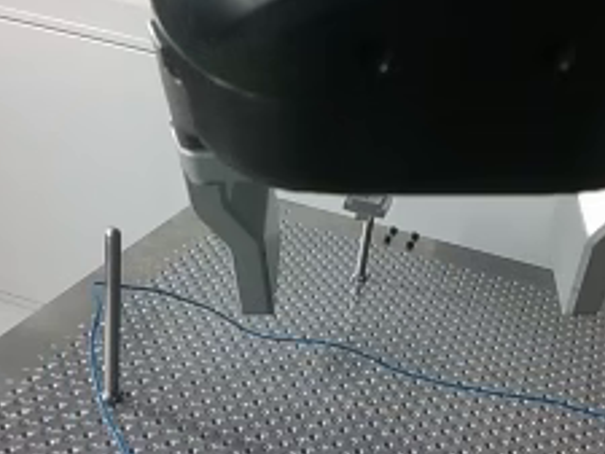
<question>What's the range from the camera to the surface at (x=4, y=181)?</question>
<answer>1.88m</answer>
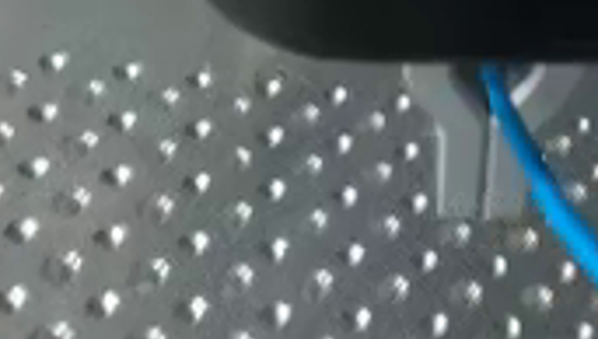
<question>What's the range from the camera to the surface at (x=141, y=298)?</question>
<answer>0.25m</answer>
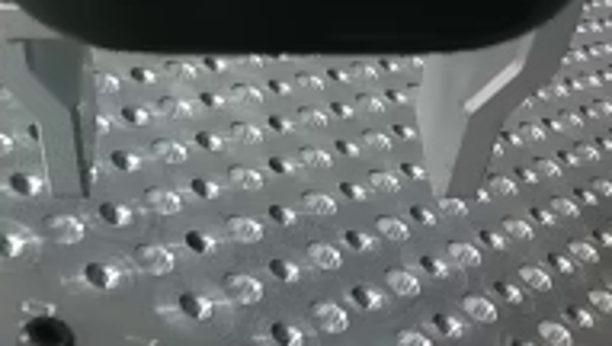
<question>What's the range from the camera to the surface at (x=277, y=321)?</question>
<answer>0.20m</answer>
